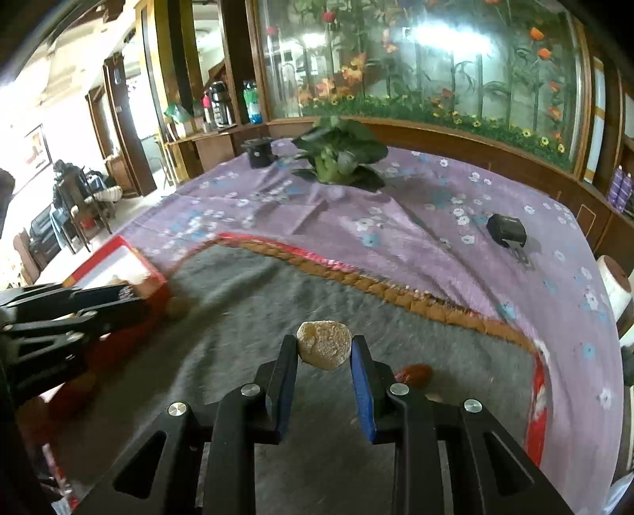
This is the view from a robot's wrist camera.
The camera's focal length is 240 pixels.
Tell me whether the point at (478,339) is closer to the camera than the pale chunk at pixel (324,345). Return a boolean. False
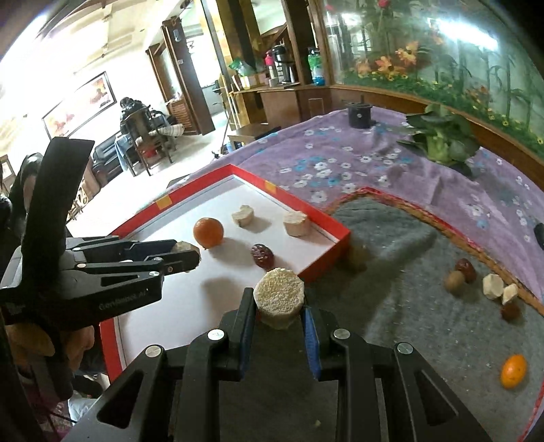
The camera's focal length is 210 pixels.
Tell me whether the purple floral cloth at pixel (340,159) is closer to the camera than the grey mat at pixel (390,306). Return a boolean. False
